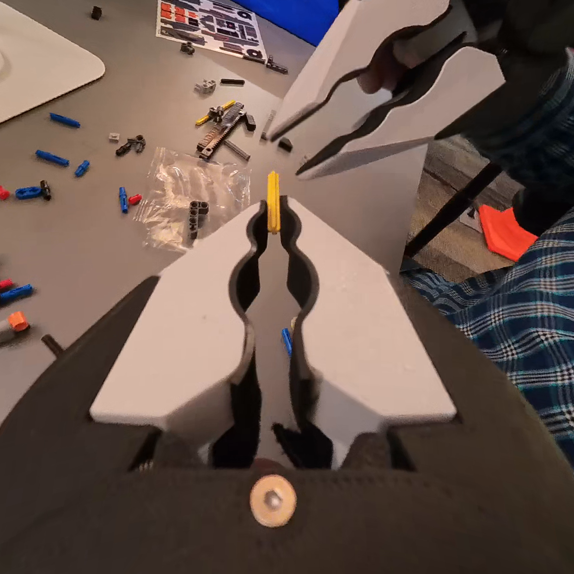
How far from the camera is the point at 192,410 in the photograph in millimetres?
68

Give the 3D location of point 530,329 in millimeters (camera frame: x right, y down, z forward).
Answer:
(137, 21, 219)

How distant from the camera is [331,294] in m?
0.090

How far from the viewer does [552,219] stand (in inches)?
14.23

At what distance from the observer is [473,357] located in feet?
0.252

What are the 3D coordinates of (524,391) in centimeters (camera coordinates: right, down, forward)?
(12.0, 5.0, 20.2)

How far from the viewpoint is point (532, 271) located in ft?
0.819

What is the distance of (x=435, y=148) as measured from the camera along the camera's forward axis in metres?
2.068

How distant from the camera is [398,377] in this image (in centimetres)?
7.3

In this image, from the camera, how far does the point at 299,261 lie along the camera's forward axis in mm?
100

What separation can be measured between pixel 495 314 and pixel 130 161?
1.002 ft

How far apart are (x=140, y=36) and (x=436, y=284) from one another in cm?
45.8

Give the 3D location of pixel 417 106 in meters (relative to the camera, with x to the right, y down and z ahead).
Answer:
(0.057, -0.081, 0.156)

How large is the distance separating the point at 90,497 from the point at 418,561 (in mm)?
42

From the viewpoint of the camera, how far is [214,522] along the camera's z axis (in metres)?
0.051
